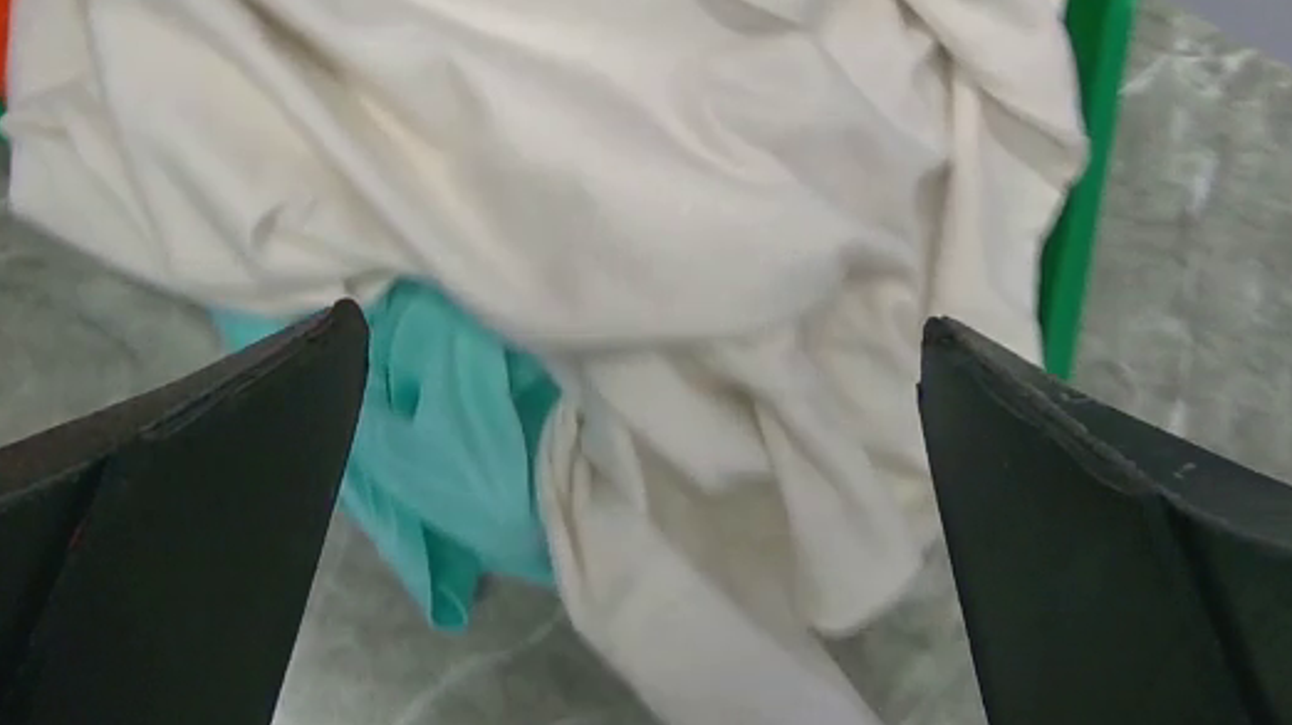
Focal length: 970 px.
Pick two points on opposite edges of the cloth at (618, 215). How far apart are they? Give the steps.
Real size ≈ 29.3 cm
Edges: (23, 215), (1053, 215)
Size in pixels = 1053 - 23 = 1030 px
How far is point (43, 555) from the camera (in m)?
0.07
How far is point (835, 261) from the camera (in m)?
0.23
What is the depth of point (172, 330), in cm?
32.1
